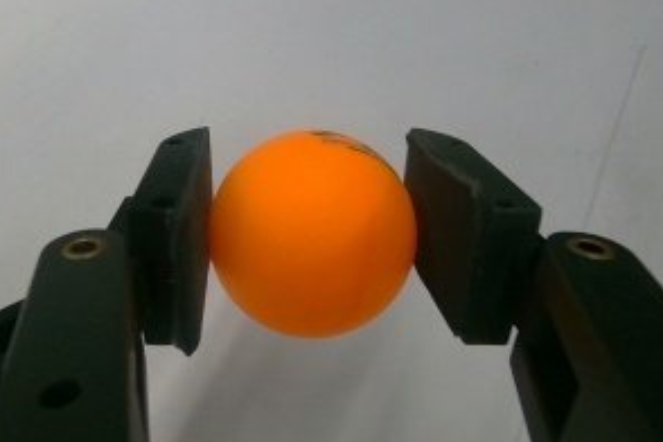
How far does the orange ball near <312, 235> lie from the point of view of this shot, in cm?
Around 8.2 cm.
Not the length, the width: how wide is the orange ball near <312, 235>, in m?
Around 0.039 m.
